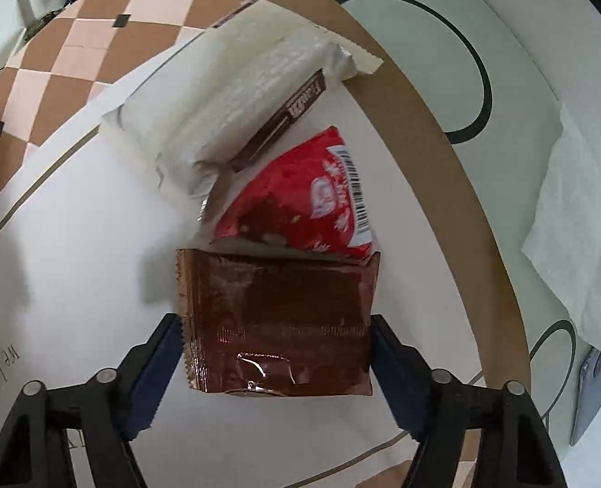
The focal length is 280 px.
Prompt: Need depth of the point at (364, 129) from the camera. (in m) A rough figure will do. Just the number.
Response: 0.11

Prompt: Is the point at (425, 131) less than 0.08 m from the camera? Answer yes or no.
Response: no

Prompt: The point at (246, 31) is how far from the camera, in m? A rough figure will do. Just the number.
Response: 0.08

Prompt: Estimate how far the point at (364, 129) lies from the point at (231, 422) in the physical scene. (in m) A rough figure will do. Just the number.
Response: 0.14

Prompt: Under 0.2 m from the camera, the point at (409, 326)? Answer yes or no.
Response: yes

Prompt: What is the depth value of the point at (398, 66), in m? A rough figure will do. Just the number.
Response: 0.12

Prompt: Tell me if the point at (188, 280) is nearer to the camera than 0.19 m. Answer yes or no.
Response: yes

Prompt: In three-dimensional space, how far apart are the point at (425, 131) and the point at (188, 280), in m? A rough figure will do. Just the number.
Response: 0.12

